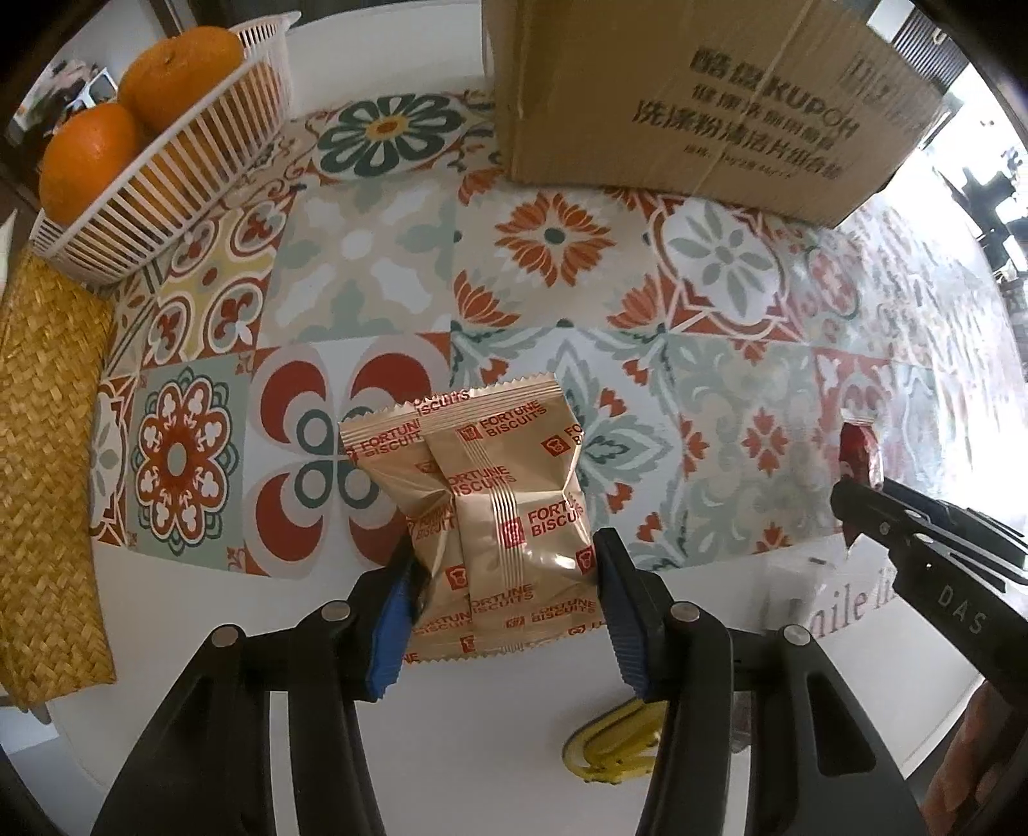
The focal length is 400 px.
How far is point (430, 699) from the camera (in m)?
0.130
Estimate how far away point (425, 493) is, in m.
0.091
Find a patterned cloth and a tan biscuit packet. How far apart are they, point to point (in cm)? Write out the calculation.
Patterned cloth: at (376, 265), depth ~ 15.9 cm
Tan biscuit packet: at (505, 448), depth ~ 10.5 cm
Offset across the image ~ 9.9 cm
Depth offset = 15.9 - 10.5 = 5.4 cm
Total distance = sqrt(offset across the image**2 + depth offset**2) = sqrt(9.9**2 + 5.4**2) = 11.3 cm
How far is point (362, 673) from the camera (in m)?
0.061
